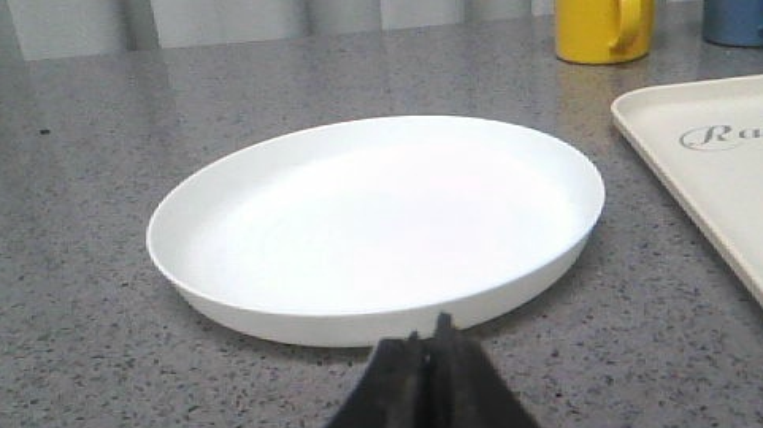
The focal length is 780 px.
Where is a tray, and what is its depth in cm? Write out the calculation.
Pixel: (337, 235)
Endpoints: (161, 269), (602, 187)
Span in pixels = √((602 - 161)² + (269 - 187)²) = 449 px
Actual span ≈ 17.2 cm
Distance = focal length × actual span / span in pixels = 780 × 17.2 / 449 = 29.9 cm
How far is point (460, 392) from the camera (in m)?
0.094
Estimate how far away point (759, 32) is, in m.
0.533
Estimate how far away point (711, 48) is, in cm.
55.0
